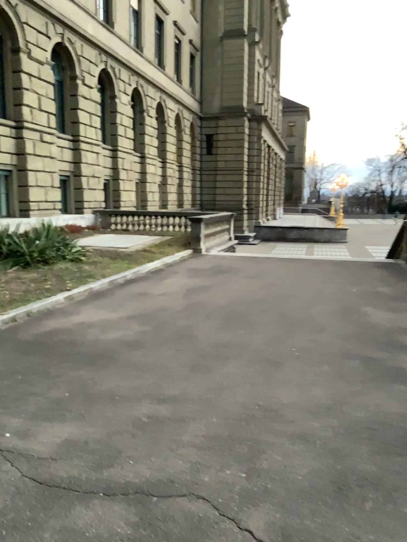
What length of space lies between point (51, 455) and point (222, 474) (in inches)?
40.5

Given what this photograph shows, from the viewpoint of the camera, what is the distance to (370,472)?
268 centimetres

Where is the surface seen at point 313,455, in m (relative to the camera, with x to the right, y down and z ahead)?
(0.70, 1.19, 2.83)

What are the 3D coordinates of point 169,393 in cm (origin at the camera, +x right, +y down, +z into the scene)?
(-26, 103, 361)

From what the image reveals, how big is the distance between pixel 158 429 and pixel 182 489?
2.07 feet

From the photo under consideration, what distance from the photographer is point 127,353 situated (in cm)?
446

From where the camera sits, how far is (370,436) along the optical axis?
309 cm

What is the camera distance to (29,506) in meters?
2.26

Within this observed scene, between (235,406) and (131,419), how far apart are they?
802 millimetres

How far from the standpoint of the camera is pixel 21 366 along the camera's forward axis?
4070mm

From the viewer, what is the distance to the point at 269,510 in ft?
7.58

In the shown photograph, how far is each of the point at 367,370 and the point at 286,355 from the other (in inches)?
30.9

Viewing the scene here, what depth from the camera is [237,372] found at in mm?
4133

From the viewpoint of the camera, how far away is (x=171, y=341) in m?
4.92

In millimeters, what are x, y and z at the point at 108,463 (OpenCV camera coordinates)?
(-553, 1163, 2639)

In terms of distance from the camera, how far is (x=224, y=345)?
16.0 ft
